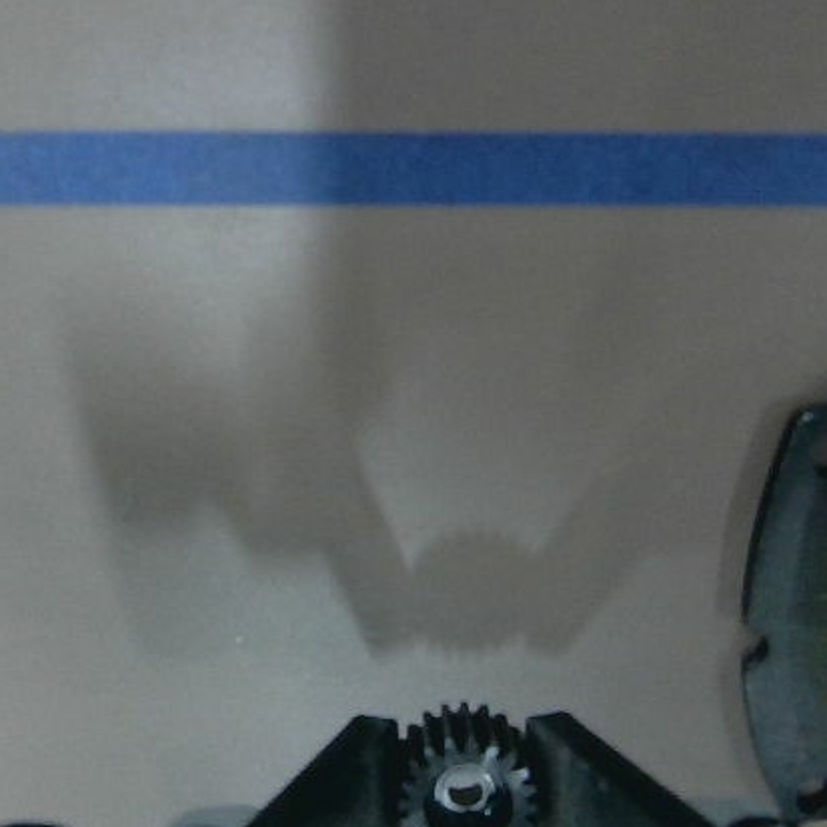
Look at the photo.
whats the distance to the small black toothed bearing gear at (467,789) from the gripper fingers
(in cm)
2.0 cm.
